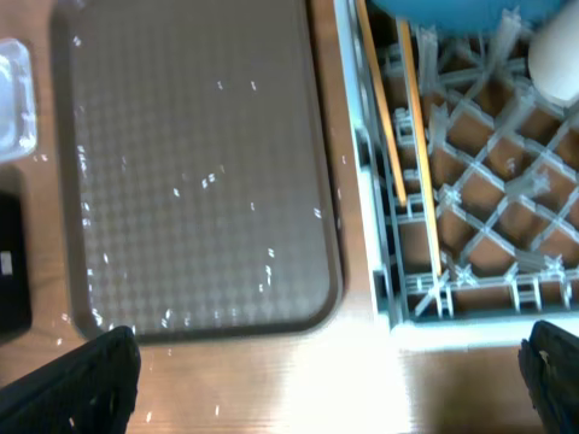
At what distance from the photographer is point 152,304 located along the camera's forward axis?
42.1cm

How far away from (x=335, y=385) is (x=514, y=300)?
0.564 ft

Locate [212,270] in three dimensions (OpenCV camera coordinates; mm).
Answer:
(-75, 54, 399)

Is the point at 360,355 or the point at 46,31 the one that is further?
the point at 46,31

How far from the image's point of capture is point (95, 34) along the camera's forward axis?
1.511ft

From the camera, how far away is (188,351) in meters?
0.405

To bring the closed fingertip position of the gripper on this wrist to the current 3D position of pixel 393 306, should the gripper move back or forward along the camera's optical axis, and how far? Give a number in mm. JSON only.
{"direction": "forward", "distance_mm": 192}

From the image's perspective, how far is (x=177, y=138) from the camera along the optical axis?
0.419 metres

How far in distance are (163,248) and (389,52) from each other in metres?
0.293

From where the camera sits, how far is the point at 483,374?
1.027ft

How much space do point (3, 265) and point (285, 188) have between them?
0.330m

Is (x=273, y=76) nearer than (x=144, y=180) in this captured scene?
Yes

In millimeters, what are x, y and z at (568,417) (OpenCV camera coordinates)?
(58, 42, 76)

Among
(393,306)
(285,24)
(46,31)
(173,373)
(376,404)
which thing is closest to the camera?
(393,306)

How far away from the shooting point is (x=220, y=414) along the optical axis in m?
0.391

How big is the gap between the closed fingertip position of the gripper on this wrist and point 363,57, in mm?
261

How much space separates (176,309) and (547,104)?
1.275ft

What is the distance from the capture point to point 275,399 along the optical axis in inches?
14.67

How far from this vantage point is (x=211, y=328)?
0.397m

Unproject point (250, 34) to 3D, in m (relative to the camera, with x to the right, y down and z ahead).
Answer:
(-0.039, -0.184, 0.397)

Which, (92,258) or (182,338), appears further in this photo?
(92,258)

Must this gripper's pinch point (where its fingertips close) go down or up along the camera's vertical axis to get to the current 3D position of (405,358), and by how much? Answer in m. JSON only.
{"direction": "down", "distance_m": 0.090}

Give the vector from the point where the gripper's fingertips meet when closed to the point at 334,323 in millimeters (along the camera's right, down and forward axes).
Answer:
(34, 63, 262)

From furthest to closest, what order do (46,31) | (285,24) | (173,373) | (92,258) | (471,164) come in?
(46,31), (92,258), (173,373), (285,24), (471,164)

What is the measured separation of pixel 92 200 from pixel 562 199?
1.520 feet

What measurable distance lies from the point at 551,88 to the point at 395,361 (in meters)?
0.254

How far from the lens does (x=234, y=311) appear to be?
390 mm
